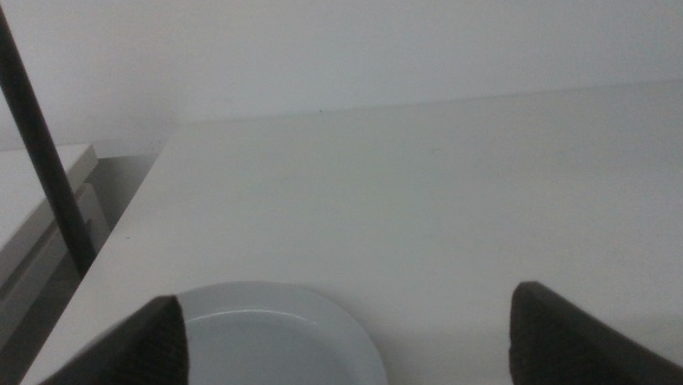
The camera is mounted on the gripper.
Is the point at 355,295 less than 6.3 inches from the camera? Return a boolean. false
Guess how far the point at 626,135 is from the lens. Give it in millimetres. 507 millimetres
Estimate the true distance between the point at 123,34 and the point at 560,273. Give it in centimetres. 49.3 centimetres
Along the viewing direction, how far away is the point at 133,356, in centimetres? 9.0 centimetres
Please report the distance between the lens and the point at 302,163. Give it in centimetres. 52.7 centimetres
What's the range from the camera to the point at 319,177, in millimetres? 499 millimetres
